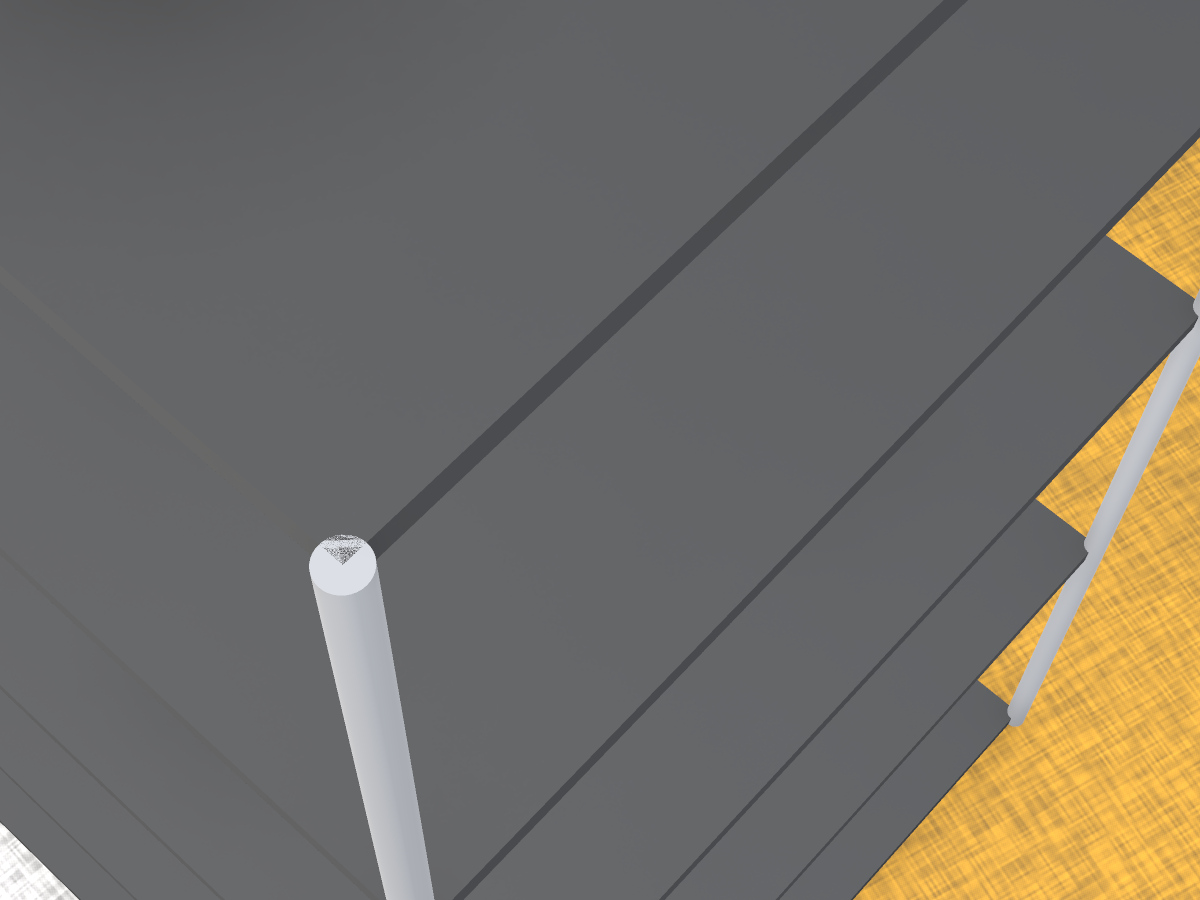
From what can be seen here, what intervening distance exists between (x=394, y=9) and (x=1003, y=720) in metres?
0.69

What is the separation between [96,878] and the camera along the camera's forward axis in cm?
92.9

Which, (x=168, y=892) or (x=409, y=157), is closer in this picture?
(x=409, y=157)

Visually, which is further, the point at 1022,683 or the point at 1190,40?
the point at 1022,683

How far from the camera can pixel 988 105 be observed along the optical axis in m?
0.51

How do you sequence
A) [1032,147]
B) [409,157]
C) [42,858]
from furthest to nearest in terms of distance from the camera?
[42,858] > [1032,147] > [409,157]

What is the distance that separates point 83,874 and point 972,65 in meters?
0.56

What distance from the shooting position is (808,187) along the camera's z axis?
50.3cm

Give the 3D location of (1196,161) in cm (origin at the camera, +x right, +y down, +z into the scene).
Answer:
(27.9, -13.5, 110.2)

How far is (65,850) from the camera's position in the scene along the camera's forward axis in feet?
3.06

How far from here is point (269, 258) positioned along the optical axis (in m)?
0.30

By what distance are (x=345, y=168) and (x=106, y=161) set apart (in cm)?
3.2

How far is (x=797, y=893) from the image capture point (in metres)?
0.93

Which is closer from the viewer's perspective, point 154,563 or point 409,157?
point 409,157

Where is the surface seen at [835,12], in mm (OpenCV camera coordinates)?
(32, -60, 324)

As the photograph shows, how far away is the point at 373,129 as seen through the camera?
0.31 metres

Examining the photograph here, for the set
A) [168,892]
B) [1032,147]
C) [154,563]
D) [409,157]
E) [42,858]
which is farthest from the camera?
[42,858]

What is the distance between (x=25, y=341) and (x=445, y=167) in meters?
0.20

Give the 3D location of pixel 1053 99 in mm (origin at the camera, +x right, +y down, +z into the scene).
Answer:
(99, -77, 515)

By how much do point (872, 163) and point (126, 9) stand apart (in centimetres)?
22.2

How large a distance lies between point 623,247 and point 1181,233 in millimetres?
825

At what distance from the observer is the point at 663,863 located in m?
0.60

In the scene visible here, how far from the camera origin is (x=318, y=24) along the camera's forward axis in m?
0.32
